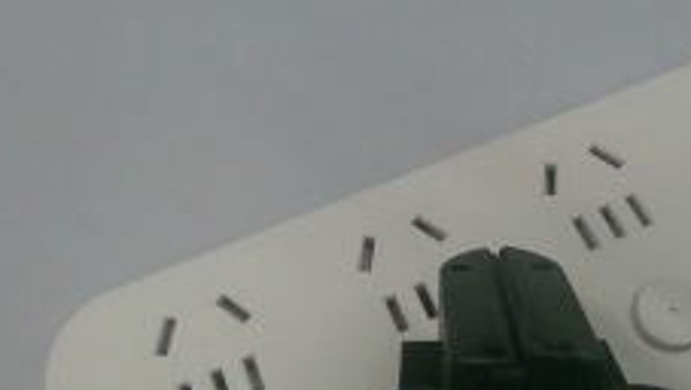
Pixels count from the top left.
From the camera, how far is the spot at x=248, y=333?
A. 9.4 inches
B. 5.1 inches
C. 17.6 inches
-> B
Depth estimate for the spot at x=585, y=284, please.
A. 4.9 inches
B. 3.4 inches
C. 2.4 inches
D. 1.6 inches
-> A
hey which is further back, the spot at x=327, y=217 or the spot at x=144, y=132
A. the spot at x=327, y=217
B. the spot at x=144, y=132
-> B
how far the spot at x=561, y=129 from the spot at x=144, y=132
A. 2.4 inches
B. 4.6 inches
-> B
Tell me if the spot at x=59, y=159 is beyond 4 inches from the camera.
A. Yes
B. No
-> A
